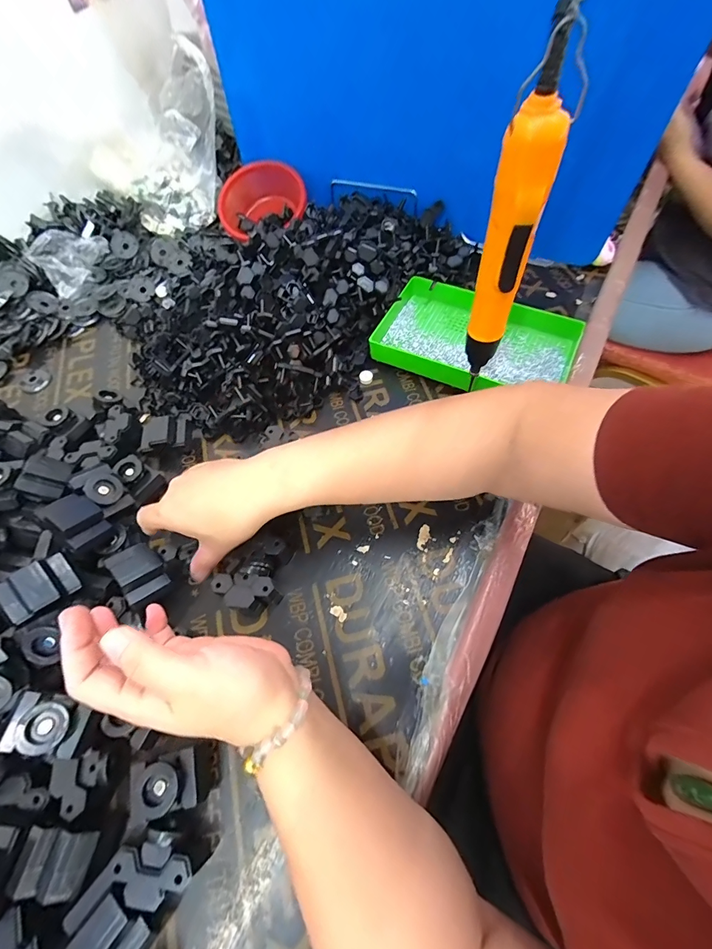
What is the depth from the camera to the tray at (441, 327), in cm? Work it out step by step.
Edges: (381, 320), (570, 371)
Actual size parallel to the image plane ≈ 26.3 cm
Size in the image = √((570 - 381)² + (371 - 320)²) = 196 px
Focal length ≈ 380 px
Distance from the camera = focal length · actual size / size in the image = 380 · 26.3 / 196 = 51.0 cm
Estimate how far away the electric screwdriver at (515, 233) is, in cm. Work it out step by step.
Edges: (560, 97), (470, 373)
Actual size parallel to the image plane ≈ 22.7 cm
Size in the image = √((560 - 470)² + (373 - 97)²) = 290 px
Distance from the camera = focal length · actual size / size in the image = 380 · 22.7 / 290 = 29.7 cm
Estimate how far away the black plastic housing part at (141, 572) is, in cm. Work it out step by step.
Edges: (124, 549), (156, 599)
Actual size parallel to the image plane ≈ 5.6 cm
Size in the image = √((156 - 124)² + (599 - 549)²) = 59 px
Distance from the camera = focal length · actual size / size in the image = 380 · 5.6 / 59 = 36.1 cm
